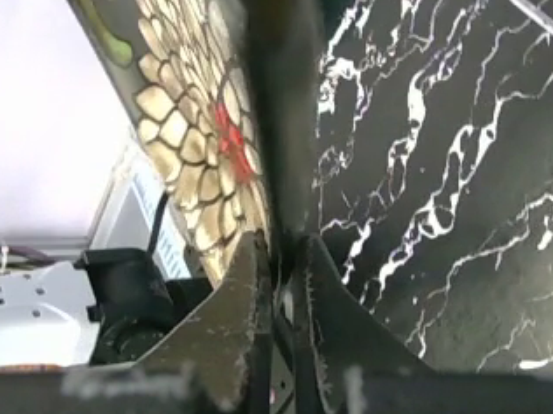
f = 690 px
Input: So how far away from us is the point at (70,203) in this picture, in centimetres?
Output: 88.9
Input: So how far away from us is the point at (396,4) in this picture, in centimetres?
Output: 46.8
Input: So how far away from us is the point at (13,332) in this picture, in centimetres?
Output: 47.5
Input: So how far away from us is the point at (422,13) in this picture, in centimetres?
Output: 44.8
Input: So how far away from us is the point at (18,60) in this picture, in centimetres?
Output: 70.5
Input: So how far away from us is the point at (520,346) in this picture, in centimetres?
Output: 38.9
